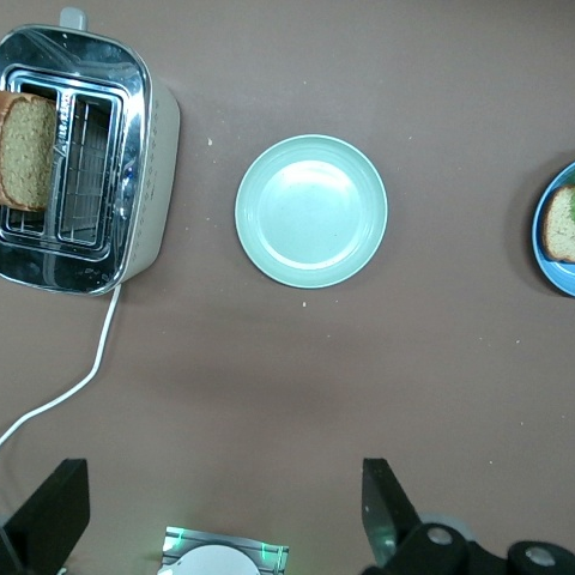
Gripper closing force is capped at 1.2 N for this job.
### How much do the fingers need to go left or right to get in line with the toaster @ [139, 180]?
Left 103 millimeters

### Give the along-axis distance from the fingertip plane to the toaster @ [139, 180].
296 millimeters

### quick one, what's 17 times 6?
102

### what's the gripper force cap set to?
1.2 N

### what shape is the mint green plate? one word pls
Round

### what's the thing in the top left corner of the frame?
It's a silver and white two-slot toaster.

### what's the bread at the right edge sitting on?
a blue plate

